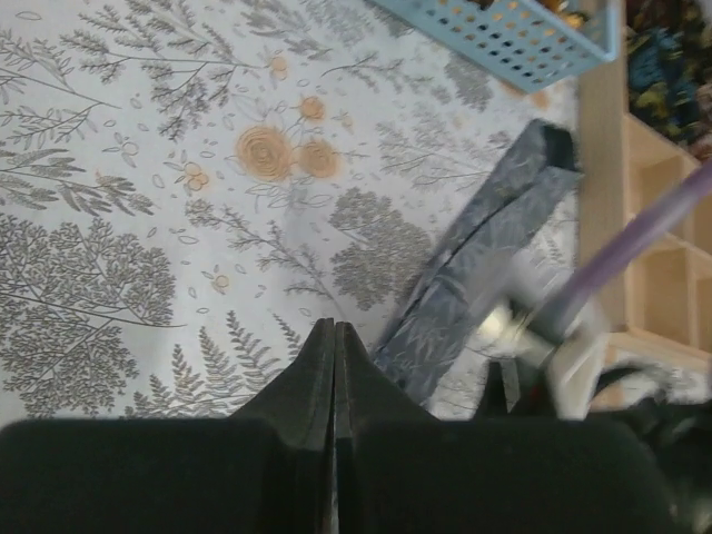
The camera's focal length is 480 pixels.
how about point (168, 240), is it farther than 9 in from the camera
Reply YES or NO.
YES
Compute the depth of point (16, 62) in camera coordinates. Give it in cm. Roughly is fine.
approx. 25 cm
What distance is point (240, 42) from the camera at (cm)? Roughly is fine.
approx. 33 cm
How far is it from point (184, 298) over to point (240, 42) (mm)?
approx. 182 mm
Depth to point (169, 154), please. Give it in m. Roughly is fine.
approx. 0.29 m
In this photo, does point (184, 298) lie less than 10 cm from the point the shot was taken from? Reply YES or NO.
NO
